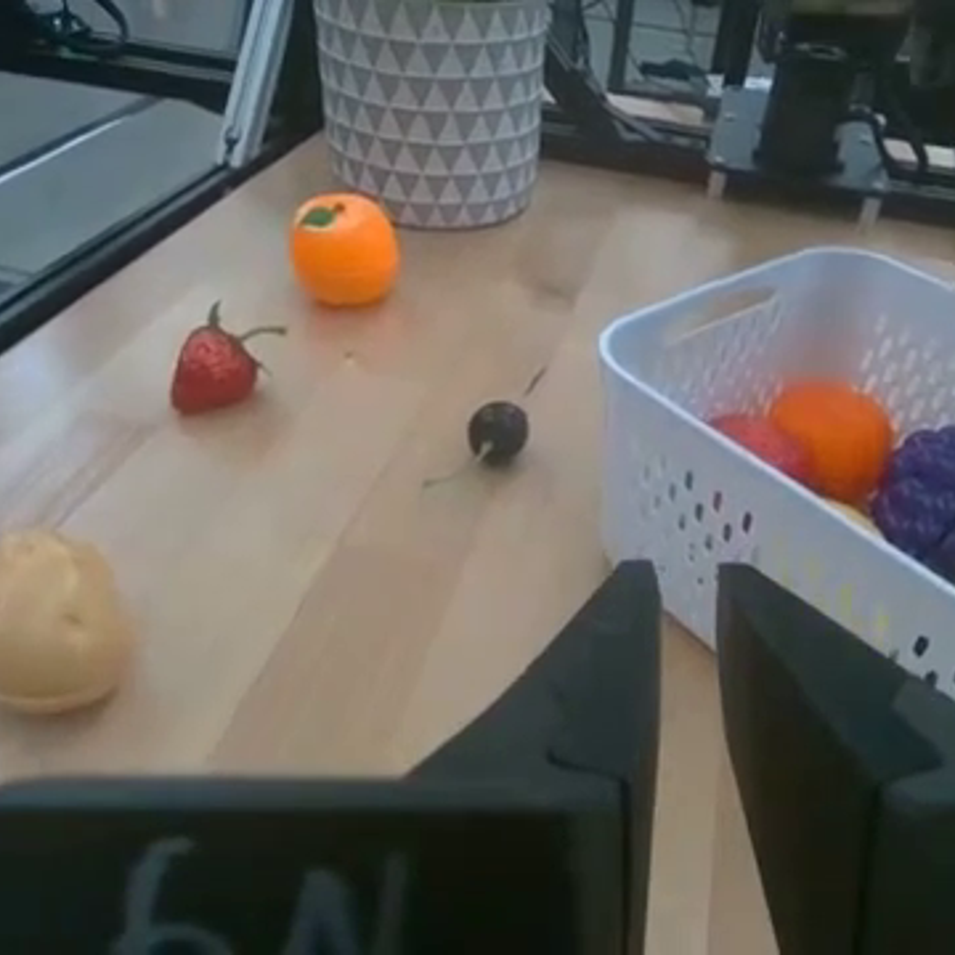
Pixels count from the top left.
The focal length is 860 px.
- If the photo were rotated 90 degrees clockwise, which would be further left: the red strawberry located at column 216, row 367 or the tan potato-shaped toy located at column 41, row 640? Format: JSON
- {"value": "the tan potato-shaped toy"}
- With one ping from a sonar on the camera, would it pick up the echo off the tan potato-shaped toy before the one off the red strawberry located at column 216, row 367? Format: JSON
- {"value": "yes"}
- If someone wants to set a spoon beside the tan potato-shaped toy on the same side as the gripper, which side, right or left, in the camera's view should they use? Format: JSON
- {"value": "right"}
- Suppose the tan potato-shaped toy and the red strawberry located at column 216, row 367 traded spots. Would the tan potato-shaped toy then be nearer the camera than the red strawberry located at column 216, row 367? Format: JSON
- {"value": "no"}
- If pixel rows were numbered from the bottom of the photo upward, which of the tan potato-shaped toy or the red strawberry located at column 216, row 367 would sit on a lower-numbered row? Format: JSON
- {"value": "the tan potato-shaped toy"}
